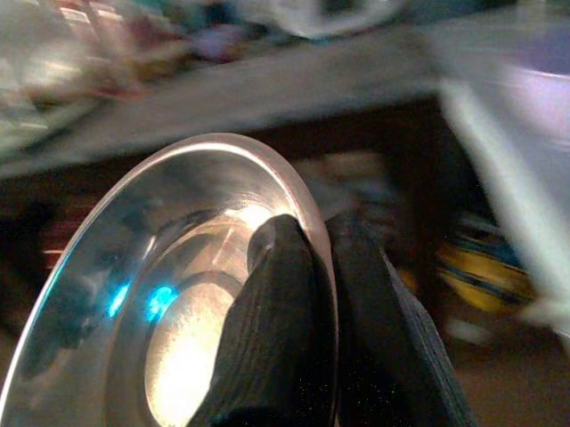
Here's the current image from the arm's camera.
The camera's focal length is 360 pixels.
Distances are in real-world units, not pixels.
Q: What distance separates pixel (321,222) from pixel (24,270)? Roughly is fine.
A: Best guess: 1061 millimetres.
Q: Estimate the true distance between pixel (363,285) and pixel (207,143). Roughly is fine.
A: 88 millimetres or so.
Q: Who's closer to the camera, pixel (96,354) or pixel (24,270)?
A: Pixel (96,354) is in front.
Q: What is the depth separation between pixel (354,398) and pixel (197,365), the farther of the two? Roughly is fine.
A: Around 79 millimetres, I think.
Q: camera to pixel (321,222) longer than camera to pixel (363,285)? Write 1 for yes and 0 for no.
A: 1
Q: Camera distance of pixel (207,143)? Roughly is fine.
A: It's roughly 133 millimetres from the lens.
